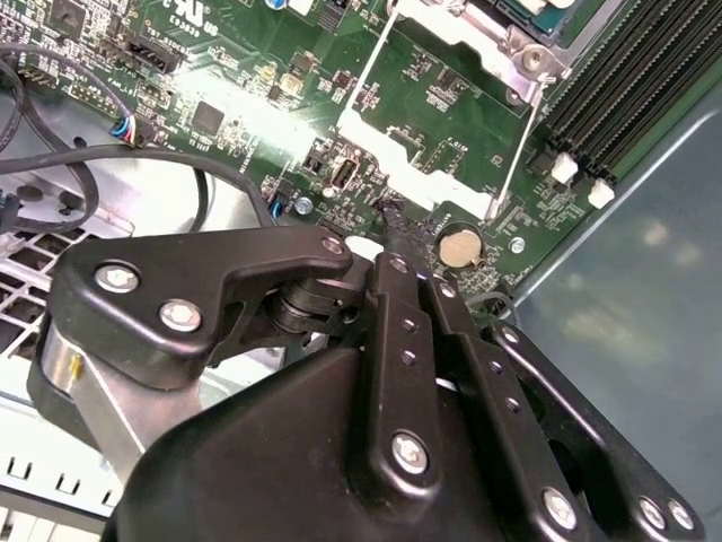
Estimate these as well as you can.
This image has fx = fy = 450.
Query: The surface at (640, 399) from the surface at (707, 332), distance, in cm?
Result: 4.9 centimeters
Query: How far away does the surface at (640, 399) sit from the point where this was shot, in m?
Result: About 0.223 meters.
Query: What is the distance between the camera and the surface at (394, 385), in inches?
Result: The depth is 2.9 inches.
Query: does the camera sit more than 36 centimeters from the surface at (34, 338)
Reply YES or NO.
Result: NO
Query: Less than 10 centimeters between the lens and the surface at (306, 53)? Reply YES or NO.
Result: NO
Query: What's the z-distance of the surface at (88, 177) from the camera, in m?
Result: Looks like 0.185 meters.
